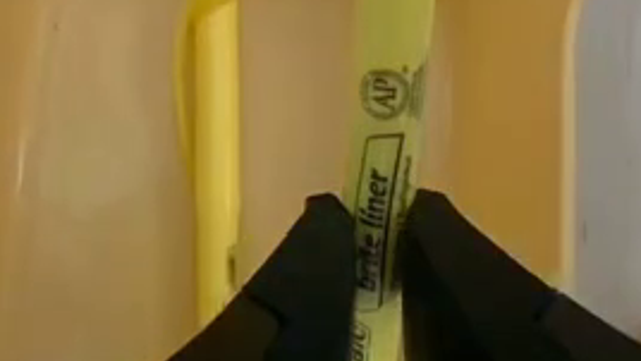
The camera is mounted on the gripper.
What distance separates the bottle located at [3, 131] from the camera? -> not in this picture
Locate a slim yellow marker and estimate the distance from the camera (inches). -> [371, 178], 3.9 inches
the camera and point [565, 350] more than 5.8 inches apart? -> no
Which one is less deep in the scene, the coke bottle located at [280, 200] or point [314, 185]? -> not found
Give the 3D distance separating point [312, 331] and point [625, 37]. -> 7.8 inches
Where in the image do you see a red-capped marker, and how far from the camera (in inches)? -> not found
